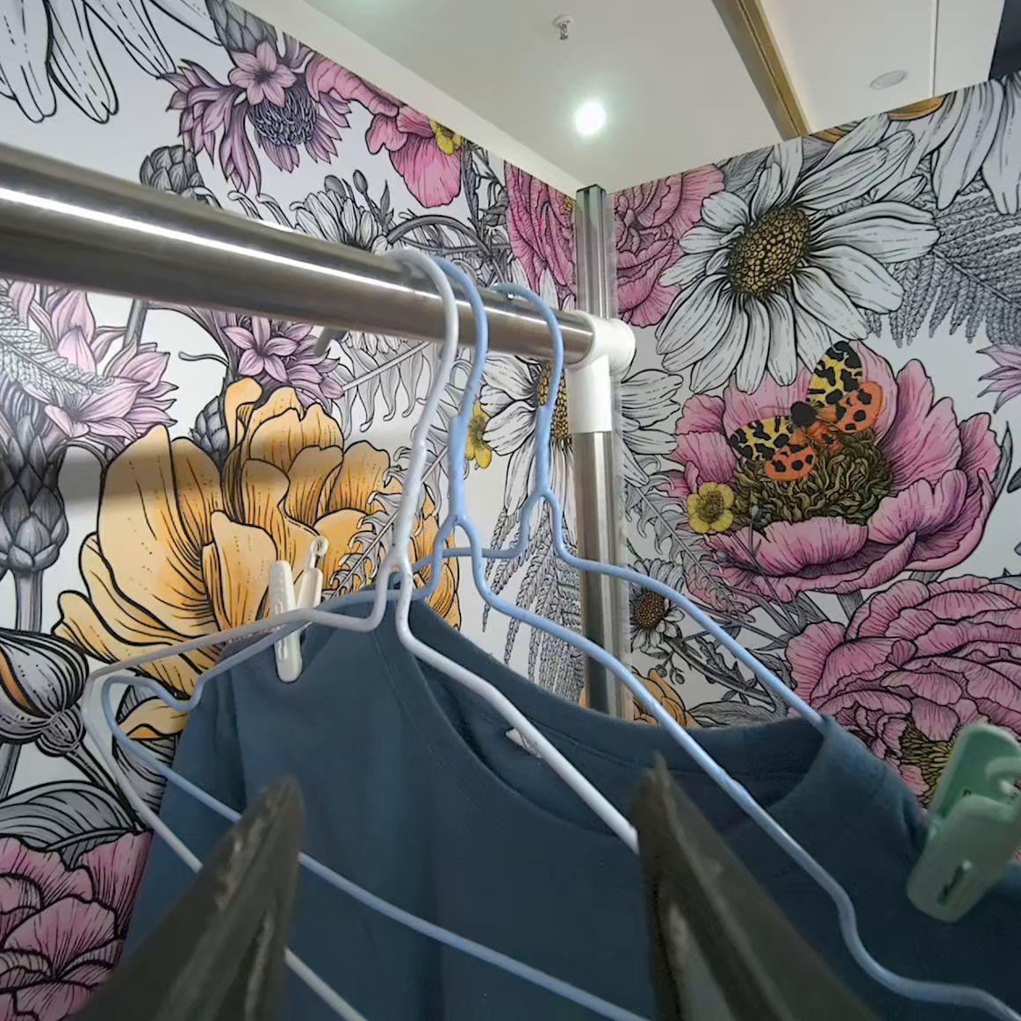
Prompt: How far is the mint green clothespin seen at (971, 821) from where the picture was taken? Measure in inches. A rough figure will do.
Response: About 6 inches.

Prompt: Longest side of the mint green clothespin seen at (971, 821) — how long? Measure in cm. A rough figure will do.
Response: Best guess, 5 centimeters.

